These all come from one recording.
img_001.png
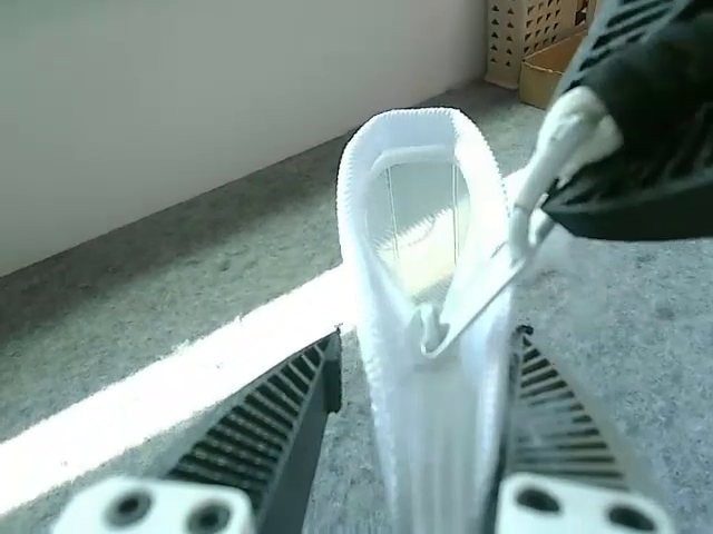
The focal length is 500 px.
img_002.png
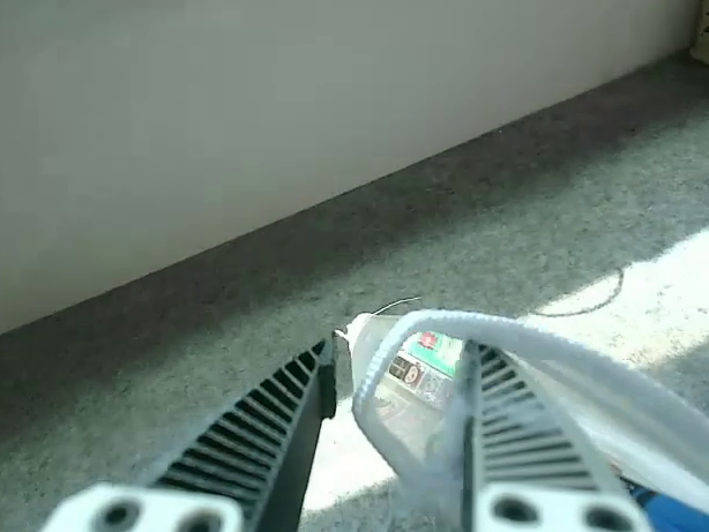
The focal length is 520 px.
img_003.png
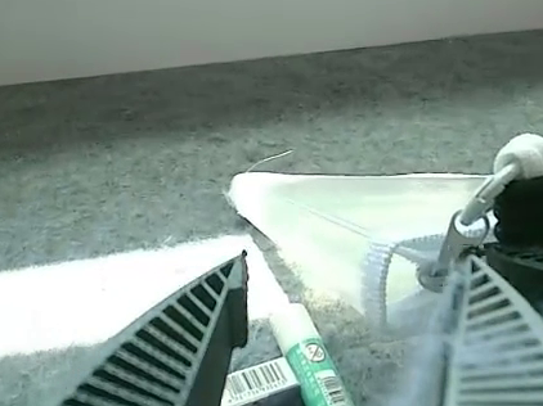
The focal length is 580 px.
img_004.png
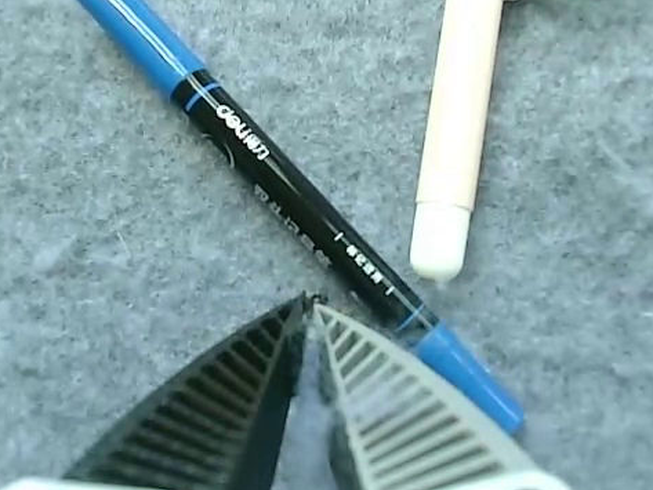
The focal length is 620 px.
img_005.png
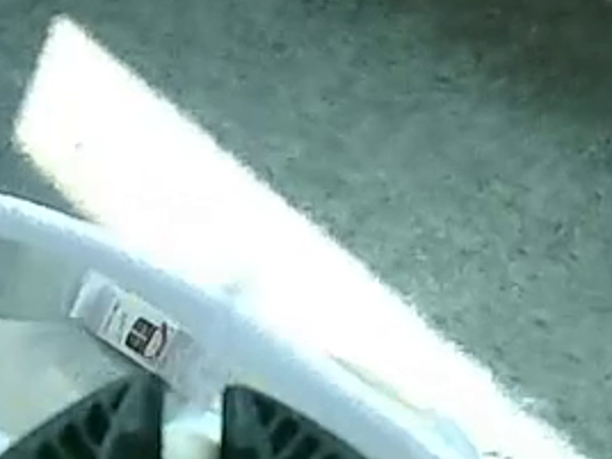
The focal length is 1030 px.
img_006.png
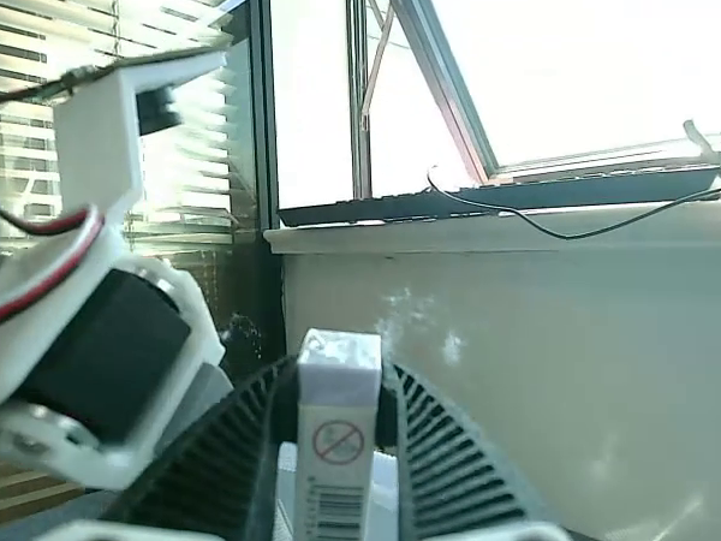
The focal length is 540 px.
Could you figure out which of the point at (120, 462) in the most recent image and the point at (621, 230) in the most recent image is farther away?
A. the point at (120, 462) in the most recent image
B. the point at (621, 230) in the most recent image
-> B.
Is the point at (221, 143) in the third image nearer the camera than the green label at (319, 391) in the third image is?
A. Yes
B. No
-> B.
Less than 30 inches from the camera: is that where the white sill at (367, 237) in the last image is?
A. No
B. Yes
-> B.
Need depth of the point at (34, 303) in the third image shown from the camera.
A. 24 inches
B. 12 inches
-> B.
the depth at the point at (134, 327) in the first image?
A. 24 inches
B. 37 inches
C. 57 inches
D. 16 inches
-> D.
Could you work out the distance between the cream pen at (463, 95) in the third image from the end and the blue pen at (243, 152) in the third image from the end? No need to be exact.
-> 2 inches
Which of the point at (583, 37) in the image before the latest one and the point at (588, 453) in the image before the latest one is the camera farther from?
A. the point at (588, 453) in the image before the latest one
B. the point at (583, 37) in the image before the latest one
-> B.
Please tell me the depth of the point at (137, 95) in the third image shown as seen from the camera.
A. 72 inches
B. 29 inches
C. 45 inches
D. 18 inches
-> D.
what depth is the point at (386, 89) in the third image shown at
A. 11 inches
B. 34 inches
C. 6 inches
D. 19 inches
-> D.
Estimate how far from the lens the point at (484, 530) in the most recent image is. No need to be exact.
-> 3 inches
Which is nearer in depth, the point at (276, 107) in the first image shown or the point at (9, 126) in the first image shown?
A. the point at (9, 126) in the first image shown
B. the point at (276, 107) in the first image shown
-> A.
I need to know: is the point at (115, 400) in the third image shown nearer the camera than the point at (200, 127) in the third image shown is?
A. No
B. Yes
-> B.
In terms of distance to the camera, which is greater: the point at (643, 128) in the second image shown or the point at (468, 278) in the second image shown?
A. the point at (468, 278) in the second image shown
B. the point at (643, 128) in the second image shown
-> B.
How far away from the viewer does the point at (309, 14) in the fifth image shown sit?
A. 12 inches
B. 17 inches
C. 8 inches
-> B.
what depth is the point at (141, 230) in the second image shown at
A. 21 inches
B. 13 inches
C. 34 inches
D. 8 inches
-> A.
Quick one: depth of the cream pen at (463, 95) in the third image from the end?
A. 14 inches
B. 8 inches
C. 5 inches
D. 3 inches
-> C.
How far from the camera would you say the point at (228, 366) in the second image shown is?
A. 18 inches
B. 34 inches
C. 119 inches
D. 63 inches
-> A.
